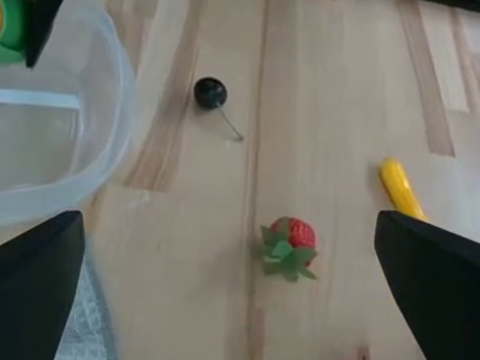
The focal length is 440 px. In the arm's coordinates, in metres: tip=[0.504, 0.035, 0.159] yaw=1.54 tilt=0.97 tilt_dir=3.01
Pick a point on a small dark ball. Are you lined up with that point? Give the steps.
Small dark ball: at (211, 91)
Spot straight below the gripper: (180, 356)
Gap right in the picture ≈ 0.016 m
Gap up in the picture ≈ 0.178 m
Picture right, in the arm's axes = (cos(yaw), sin(yaw)) = (cos(1.54), sin(1.54)) = (0.031, 1.000)
Picture up, in the arm's axes = (-sin(yaw), cos(yaw)) = (-1.000, 0.031)
Move = gap right × picture right + gap up × picture up = 0.016 × (0.031, 1.000) + 0.178 × (-1.000, 0.031) = (-0.178, 0.022) m
Goal = tip + move = (0.504, 0.035) + (-0.178, 0.022) = (0.326, 0.057) m
Length of the move = √((-0.178)² + 0.022²) = 0.179 m
Lined up (within 0.02 m)? 0.179 ≥ 0.02, so no
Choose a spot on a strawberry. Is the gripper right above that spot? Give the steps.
Strawberry: at (289, 236)
Spot straight below the gripper: (180, 356)
Gap right in the picture ≈ 0.059 m
Gap up in the picture ≈ 0.062 m
Picture right, in the arm's axes = (cos(yaw), sin(yaw)) = (cos(1.54), sin(1.54)) = (0.031, 1.000)
Picture up, in the arm's axes = (-sin(yaw), cos(yaw)) = (-1.000, 0.031)
Move = gap right × picture right + gap up × picture up = 0.059 × (0.031, 1.000) + 0.062 × (-1.000, 0.031) = (-0.060, 0.061) m
Goal = tip + move = (0.504, 0.035) + (-0.060, 0.061) = (0.444, 0.096) m
Length of the move = √((-0.060)² + 0.061²) = 0.086 m
Lined up (within 0.02 m)? 0.086 ≥ 0.02, so no
